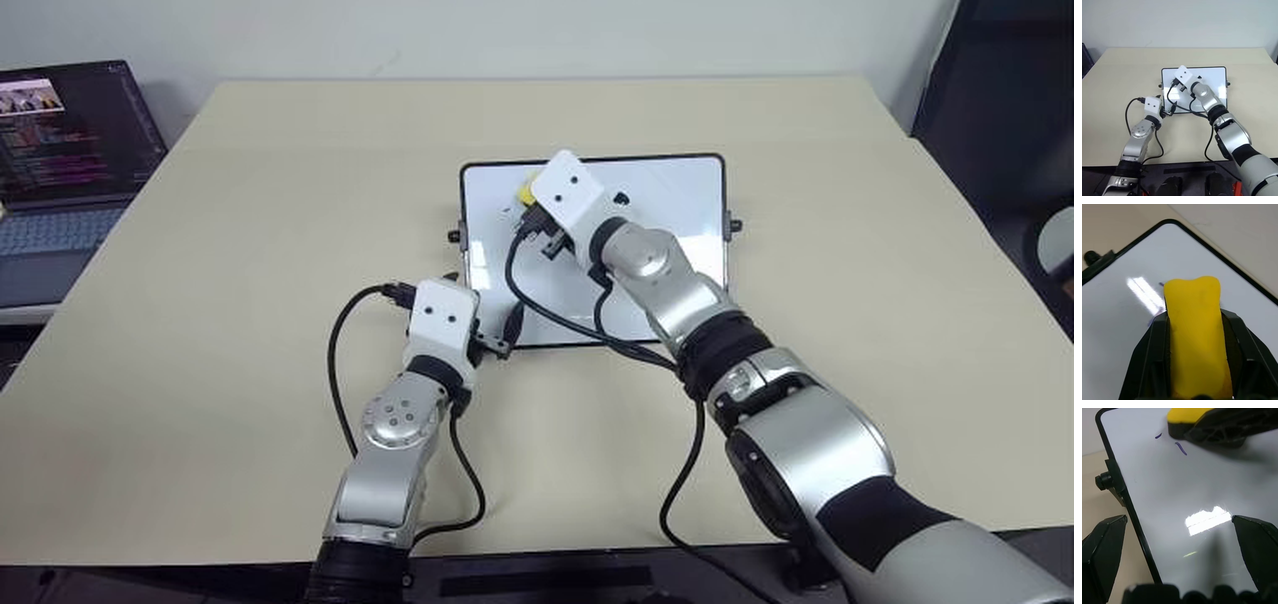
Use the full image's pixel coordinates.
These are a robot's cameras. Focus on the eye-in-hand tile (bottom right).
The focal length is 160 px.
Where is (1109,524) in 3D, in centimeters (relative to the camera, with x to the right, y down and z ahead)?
(-3.4, 0.9, 7.6)

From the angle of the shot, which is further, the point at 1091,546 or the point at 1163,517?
the point at 1163,517

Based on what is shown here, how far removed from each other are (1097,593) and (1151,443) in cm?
12.3

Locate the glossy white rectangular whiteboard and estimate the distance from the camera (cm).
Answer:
(1208, 490), 13.4 cm

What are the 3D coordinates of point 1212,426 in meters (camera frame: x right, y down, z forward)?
(0.024, -0.058, 0.119)

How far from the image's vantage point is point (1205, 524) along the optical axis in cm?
12.4

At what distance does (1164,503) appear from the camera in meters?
0.125

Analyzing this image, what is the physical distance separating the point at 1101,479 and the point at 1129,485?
0.022m

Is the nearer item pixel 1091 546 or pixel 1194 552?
pixel 1091 546

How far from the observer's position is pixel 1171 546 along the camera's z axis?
0.114 meters

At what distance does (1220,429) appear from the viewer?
12.0cm

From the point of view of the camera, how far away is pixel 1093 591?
0.062 metres

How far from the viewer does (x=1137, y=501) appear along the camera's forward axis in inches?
4.84

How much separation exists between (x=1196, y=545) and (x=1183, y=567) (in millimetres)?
18

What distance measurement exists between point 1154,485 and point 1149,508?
21 mm

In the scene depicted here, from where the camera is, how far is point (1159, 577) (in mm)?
106

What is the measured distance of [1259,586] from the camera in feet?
0.260
